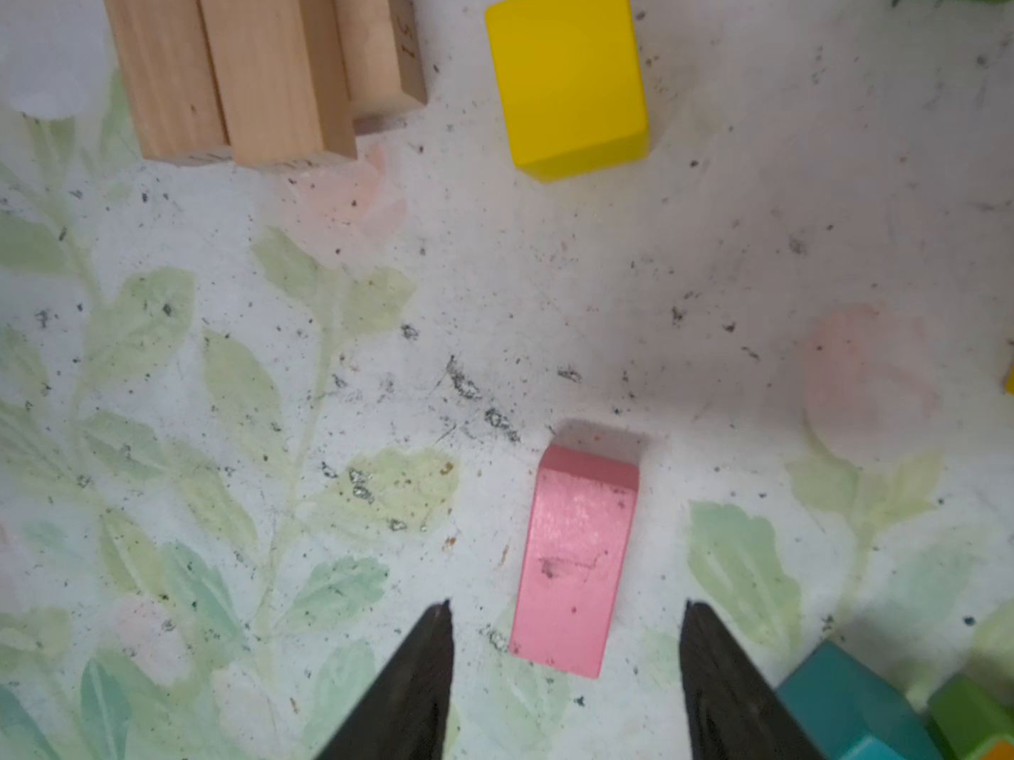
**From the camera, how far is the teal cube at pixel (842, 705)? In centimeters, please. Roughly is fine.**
13

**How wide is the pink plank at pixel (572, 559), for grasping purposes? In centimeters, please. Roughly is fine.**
3

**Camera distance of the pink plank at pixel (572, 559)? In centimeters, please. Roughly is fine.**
14

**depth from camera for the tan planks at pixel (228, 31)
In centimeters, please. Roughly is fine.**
11

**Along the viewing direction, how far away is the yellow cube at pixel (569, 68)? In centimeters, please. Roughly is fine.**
10

